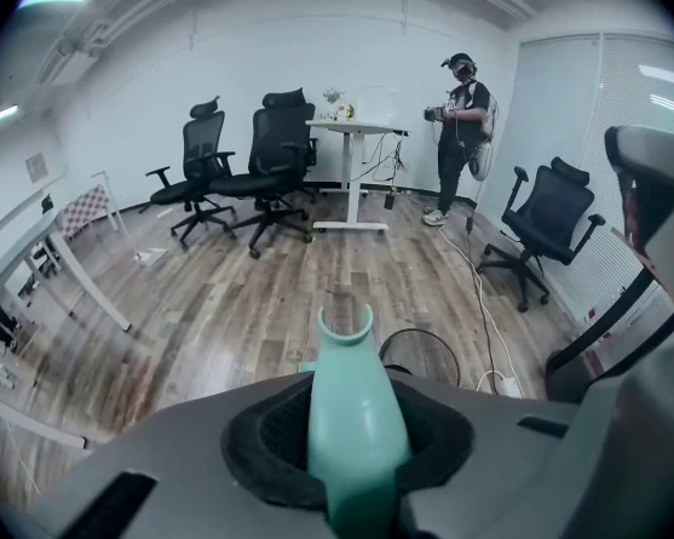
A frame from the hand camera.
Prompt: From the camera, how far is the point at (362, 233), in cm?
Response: about 141 centimetres

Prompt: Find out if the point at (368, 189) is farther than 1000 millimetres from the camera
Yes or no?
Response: yes

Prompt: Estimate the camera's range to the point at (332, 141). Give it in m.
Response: about 1.92 metres

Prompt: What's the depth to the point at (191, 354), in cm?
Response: about 64 centimetres

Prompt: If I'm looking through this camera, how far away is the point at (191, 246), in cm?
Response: about 126 centimetres

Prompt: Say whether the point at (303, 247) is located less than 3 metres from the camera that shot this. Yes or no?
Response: yes

